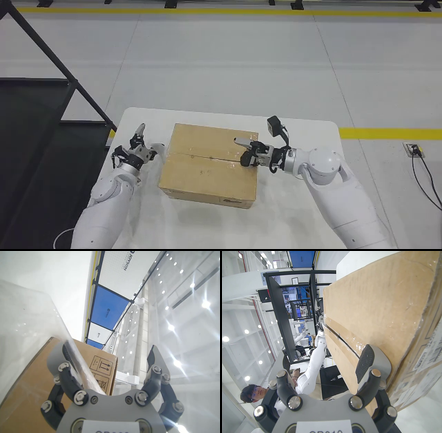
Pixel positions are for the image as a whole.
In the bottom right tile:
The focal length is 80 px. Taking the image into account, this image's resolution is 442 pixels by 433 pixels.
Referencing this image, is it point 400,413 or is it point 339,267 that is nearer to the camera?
point 400,413

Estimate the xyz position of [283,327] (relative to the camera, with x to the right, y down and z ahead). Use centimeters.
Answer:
(-40.9, -12.4, 74.3)

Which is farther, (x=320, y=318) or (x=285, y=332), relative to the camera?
(x=285, y=332)

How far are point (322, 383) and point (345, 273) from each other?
0.880 meters

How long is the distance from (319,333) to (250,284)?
4212 millimetres

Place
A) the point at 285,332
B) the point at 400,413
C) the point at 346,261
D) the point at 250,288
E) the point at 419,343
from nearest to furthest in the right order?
1. the point at 419,343
2. the point at 400,413
3. the point at 346,261
4. the point at 285,332
5. the point at 250,288

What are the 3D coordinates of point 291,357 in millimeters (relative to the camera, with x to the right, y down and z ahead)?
(-369, 151, 810)

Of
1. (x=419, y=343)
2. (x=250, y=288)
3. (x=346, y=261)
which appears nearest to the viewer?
(x=419, y=343)

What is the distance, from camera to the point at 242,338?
3436mm

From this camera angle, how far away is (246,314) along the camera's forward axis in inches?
146.98

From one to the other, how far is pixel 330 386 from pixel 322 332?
0.581 metres

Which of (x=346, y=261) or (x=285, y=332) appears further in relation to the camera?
(x=285, y=332)

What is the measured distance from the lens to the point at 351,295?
139 mm

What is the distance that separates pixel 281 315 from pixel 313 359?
0.541 metres

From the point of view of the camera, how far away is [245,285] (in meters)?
2.781

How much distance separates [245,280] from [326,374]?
435.0 centimetres

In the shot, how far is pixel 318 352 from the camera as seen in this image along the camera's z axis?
0.491 m

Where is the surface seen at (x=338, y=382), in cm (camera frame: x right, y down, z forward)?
(9.2, 40.4, 82.8)

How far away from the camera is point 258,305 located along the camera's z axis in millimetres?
4094

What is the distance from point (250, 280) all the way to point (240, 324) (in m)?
1.840

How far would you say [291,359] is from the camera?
82.1 cm

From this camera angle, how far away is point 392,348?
0.084 meters

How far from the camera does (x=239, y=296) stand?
2863 mm
